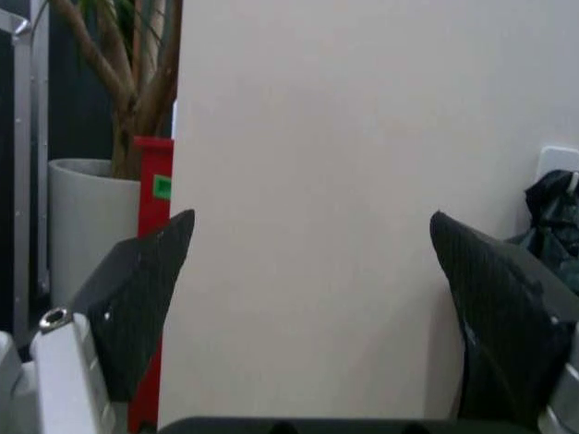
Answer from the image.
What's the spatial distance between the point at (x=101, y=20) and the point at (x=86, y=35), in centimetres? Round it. I'd say 10 cm.
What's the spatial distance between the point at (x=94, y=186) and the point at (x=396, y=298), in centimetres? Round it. I'd say 75 cm.
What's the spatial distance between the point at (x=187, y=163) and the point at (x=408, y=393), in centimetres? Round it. I'd say 48 cm.
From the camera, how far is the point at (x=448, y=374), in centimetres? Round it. Around 47 cm.
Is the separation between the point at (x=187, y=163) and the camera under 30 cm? no
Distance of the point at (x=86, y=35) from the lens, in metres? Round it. It's 0.80 m away.
